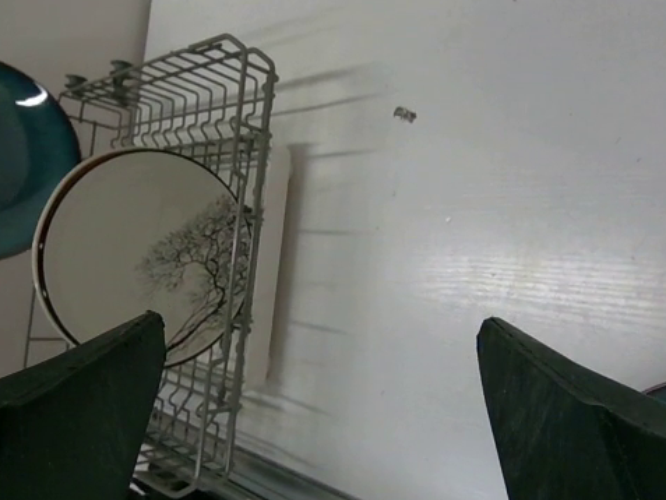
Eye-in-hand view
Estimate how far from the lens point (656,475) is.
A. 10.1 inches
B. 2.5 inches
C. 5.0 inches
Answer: B
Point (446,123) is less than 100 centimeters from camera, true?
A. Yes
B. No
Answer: A
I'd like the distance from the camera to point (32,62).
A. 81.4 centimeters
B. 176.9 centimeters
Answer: A
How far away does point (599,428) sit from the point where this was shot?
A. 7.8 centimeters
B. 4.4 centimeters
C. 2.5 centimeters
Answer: A
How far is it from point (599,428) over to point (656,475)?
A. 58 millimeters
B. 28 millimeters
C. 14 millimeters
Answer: C
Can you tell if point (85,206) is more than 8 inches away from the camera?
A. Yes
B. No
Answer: A
